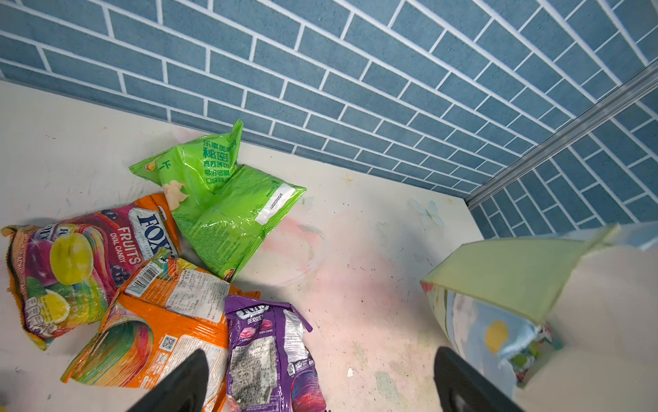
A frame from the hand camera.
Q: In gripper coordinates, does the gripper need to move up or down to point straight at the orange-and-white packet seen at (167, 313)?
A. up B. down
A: B
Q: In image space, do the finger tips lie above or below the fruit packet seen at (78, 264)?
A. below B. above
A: A
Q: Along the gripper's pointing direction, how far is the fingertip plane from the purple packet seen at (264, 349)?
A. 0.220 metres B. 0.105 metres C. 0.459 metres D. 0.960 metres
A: B
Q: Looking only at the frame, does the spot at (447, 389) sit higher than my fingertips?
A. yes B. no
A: B
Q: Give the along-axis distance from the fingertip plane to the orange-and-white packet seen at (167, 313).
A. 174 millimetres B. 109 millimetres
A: B
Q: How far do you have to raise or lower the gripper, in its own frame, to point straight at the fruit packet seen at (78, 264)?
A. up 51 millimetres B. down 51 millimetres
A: B
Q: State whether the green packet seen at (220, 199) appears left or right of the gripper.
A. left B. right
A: A
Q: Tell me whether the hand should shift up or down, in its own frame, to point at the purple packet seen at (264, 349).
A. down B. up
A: A
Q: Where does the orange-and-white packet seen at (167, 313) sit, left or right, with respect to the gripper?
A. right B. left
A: B
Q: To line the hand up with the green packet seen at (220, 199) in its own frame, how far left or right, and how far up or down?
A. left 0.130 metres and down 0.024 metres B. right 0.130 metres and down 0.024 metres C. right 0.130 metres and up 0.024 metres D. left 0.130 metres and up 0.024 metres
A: A
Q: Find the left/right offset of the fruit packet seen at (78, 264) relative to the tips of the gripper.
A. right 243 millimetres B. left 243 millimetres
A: B
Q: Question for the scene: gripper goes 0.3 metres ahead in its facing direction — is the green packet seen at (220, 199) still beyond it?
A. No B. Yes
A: A
